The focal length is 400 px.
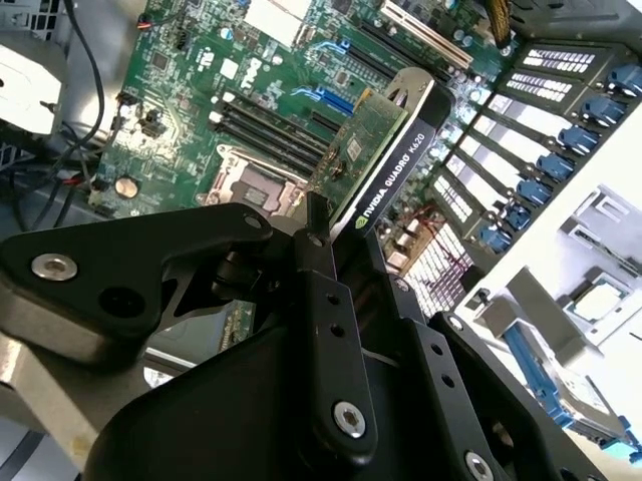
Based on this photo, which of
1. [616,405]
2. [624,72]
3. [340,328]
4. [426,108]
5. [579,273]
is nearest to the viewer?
[340,328]

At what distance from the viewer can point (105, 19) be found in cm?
32.5

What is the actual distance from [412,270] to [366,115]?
0.846ft

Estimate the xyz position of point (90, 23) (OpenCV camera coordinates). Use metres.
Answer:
(-0.190, -0.179, 0.325)

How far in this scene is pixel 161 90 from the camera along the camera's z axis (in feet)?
1.121

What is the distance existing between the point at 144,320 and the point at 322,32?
316mm

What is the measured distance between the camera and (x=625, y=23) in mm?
213

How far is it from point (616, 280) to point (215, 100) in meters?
0.481

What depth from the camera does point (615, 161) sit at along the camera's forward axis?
0.739 ft

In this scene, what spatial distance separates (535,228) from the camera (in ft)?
0.807

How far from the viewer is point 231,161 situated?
36.7 cm

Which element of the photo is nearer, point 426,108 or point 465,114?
point 426,108

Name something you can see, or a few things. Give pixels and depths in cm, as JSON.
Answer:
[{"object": "gpu", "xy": [385, 160], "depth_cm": 12.5}, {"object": "motherboard", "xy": [201, 69], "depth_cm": 33.5}]

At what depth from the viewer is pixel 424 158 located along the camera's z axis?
1.229 ft

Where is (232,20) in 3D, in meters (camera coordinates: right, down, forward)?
(-0.071, -0.177, 0.318)

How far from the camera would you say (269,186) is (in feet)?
1.256

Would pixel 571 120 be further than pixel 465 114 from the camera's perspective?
No

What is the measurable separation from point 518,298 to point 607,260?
0.392 ft
